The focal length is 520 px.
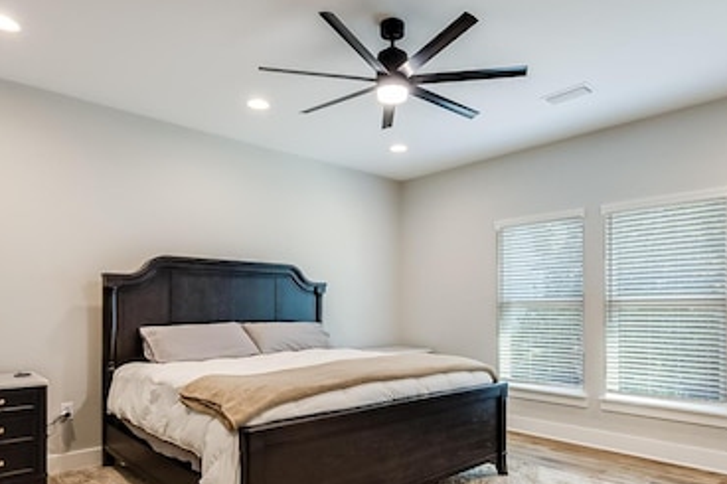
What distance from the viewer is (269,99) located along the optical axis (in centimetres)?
383

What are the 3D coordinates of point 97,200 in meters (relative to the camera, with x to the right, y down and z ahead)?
(-1.92, -0.27, 3.89)

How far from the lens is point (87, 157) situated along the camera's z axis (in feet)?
12.7

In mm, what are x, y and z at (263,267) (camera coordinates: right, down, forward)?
(-864, 253, 4571)

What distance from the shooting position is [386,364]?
2974mm

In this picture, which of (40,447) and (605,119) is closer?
(40,447)

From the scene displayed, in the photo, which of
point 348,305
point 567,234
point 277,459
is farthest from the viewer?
point 348,305

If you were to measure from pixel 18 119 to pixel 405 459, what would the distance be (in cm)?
332

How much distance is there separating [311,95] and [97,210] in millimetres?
1748

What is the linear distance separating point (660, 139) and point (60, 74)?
421cm

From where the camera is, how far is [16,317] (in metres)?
3.44

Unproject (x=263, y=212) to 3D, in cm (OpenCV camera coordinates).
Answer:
(-90, -23, 482)

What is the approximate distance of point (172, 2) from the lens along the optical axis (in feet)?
8.95

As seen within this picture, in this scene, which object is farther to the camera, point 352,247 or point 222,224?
point 352,247

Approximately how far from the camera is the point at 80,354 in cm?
366

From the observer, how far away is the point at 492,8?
8.89ft

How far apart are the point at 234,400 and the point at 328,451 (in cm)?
52

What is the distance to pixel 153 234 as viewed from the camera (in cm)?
412

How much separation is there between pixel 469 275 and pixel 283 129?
90.3 inches

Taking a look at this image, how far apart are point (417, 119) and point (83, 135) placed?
2.43 meters

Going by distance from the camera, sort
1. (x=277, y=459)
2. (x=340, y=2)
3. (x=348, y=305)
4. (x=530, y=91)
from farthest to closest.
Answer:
(x=348, y=305) → (x=530, y=91) → (x=340, y=2) → (x=277, y=459)

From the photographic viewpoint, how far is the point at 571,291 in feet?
14.5

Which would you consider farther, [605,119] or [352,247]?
[352,247]
